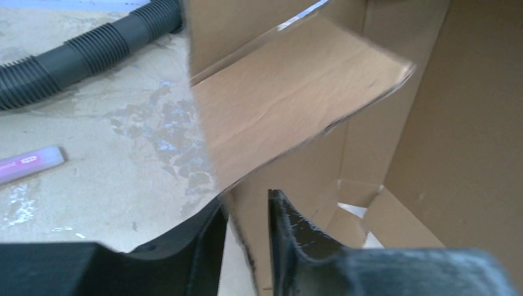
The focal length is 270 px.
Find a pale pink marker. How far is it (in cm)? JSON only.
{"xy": [28, 163], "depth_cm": 28.1}
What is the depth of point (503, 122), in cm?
19.3
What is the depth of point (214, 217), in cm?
10.0
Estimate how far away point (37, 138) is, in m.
0.306
